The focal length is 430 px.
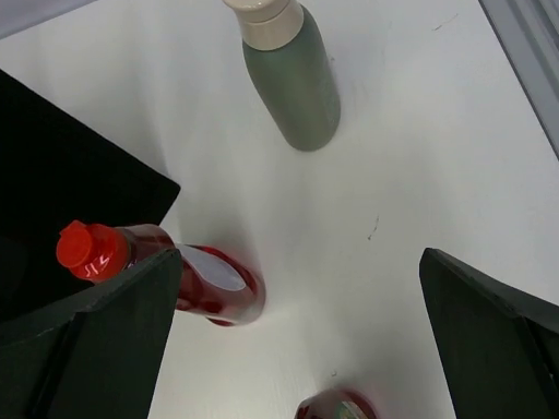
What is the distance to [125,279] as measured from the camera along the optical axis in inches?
4.52

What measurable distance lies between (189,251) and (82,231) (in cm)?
9.3

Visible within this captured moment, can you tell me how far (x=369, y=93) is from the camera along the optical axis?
1.401 ft

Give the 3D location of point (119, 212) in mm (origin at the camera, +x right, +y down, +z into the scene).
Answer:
(-151, 2, 412)

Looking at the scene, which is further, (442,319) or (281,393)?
(281,393)

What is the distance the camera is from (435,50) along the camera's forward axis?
421 millimetres

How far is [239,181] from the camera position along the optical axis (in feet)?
1.434

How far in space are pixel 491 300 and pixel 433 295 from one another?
42mm

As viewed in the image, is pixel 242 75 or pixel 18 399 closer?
pixel 18 399

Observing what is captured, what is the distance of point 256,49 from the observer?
0.305 m

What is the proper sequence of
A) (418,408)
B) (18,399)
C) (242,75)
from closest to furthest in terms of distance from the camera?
(18,399) → (418,408) → (242,75)

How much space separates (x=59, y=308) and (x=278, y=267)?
310 millimetres

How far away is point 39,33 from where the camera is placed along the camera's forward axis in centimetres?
58.2

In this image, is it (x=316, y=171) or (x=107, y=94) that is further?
(x=107, y=94)

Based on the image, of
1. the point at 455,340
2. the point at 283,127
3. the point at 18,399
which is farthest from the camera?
the point at 283,127

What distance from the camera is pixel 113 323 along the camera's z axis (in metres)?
0.101

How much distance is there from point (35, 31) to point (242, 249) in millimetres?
439

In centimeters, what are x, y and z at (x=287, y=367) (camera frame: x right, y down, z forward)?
(0.7, 13.7, 37.3)

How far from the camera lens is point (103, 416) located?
97 millimetres

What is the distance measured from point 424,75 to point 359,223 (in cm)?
16.4

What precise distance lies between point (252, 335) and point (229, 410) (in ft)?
0.217

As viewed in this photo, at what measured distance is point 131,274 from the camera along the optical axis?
0.119m

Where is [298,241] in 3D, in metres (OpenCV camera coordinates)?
(0.018, 0.030, 0.402)
